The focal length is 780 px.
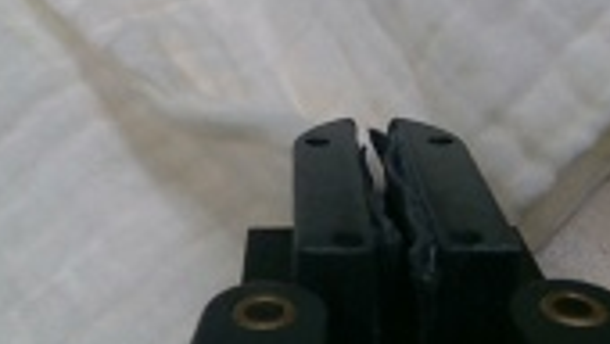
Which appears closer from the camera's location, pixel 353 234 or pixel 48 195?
pixel 353 234

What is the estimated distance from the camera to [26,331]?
99 millimetres

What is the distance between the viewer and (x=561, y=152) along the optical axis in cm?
10.5

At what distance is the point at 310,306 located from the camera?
0.231ft

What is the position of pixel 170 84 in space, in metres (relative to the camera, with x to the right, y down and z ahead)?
(-0.020, -0.013, 0.118)

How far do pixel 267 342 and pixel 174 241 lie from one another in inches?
1.71

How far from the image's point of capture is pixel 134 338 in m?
0.098

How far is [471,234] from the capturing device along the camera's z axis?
0.248 ft

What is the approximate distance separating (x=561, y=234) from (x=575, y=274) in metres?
0.013

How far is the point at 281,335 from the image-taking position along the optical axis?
0.067 m

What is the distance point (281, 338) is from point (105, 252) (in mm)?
45

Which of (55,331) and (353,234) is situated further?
(55,331)

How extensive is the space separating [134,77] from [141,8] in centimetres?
1.7

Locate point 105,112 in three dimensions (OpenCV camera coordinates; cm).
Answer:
(-3.0, -0.9, 11.8)

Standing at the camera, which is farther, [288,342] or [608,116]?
[608,116]

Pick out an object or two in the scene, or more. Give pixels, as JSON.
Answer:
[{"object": "fold there", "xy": [346, 55]}]

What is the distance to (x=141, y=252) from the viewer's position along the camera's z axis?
0.345ft

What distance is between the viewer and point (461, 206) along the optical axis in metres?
0.080
